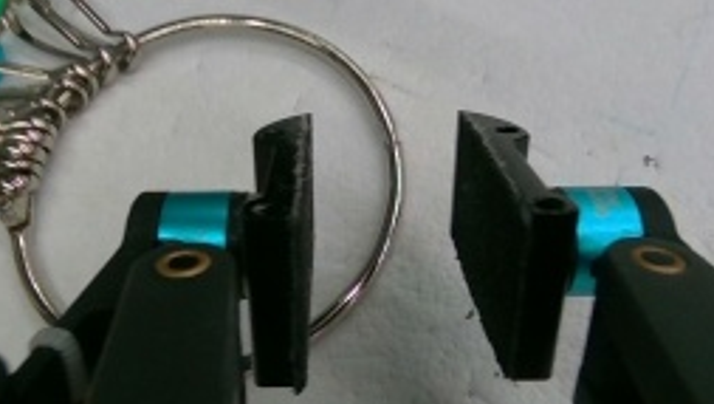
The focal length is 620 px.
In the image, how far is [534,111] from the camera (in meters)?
0.140

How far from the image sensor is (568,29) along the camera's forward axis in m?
0.151

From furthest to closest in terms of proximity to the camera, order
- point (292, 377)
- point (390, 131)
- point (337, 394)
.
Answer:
point (390, 131)
point (337, 394)
point (292, 377)

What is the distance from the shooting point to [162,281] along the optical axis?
7.1 cm

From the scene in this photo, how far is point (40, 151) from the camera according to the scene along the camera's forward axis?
135 mm

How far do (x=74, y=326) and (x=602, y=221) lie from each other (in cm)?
6.7

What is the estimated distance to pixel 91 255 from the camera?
0.125m

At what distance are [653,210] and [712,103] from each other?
0.072 m

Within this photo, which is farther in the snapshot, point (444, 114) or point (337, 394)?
point (444, 114)

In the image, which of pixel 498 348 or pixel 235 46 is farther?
pixel 235 46

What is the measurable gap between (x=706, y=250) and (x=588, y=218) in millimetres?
55

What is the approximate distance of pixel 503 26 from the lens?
0.500 ft

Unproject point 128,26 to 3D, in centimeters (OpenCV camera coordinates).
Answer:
(-6.0, -4.6, 15.8)

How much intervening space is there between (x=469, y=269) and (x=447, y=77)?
0.203 feet

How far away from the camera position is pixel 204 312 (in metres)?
0.066

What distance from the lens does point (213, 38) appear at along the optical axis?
15.5 centimetres

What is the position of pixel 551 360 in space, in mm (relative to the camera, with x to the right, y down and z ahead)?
(26, 21, 82)

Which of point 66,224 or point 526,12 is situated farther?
point 526,12

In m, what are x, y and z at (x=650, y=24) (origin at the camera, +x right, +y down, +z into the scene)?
(0.072, -0.043, 0.151)

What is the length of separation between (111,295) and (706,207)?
11.4cm

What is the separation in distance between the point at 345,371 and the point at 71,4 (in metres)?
0.124

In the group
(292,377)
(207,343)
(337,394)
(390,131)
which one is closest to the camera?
(207,343)

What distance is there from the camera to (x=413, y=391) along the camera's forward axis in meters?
0.110
